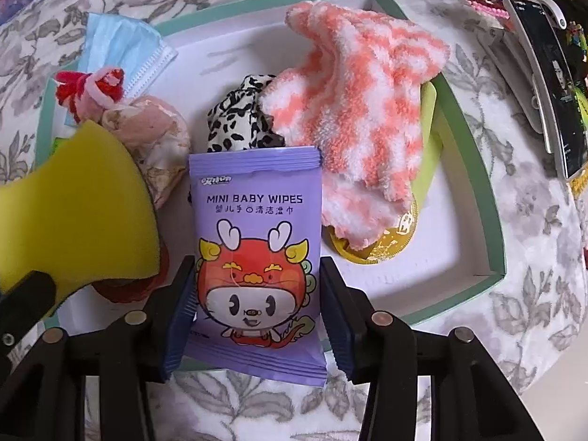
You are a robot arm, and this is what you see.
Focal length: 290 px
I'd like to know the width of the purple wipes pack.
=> ~4.8cm
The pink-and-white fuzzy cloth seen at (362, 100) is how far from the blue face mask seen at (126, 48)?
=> ~15.8cm
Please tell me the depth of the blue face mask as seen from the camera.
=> ~17.0cm
